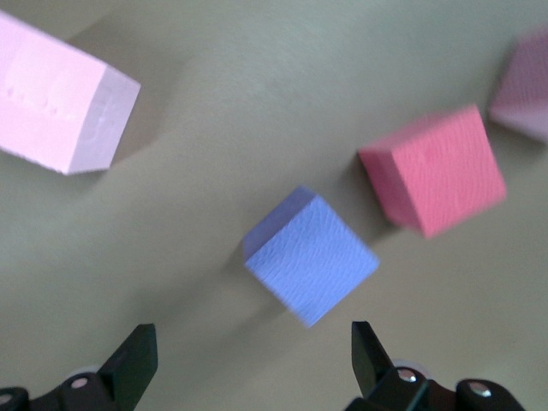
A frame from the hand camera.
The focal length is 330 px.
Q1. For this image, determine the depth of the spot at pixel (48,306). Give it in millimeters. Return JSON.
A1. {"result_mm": 247}

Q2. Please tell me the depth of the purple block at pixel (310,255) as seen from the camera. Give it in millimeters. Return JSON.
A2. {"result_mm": 201}

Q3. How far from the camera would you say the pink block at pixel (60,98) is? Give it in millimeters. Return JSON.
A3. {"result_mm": 173}

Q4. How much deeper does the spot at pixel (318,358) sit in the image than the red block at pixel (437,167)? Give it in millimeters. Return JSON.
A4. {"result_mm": 78}

